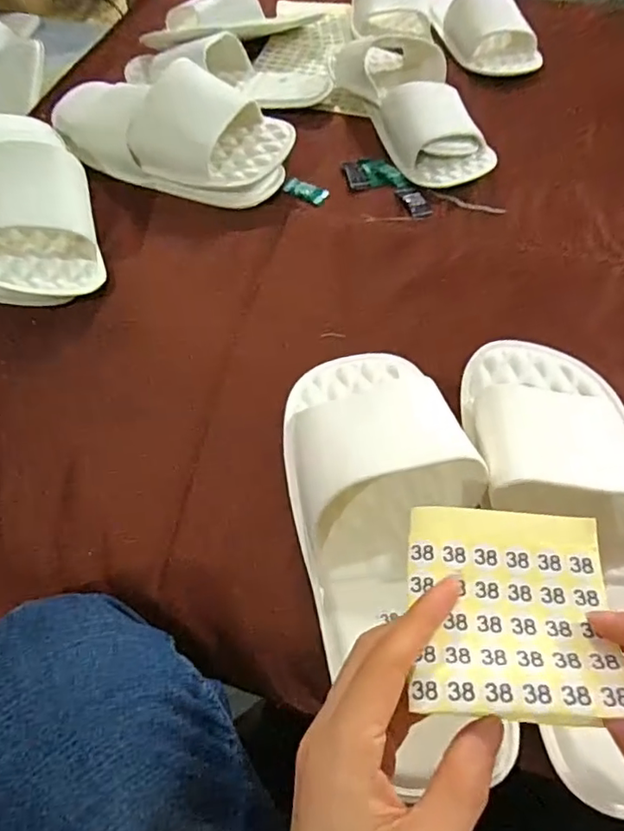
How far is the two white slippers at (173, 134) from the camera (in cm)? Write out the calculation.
Edges: (52, 110), (284, 177)
Real size ≈ 23.2 cm
Size in pixels = √((284 − 52)² + (177 − 110)²) = 241 px
Focal length ≈ 560 px
Distance = focal length × real size / size in pixels = 560 × 23.2 / 241 = 53.9 cm
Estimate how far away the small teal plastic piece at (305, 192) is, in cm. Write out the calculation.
Edges: (284, 184), (326, 200)
Real size ≈ 4.5 cm
Size in pixels = √((326 − 284)² + (200 − 184)²) = 45 px
Distance = focal length × real size / size in pixels = 560 × 4.5 / 45 = 56.0 cm
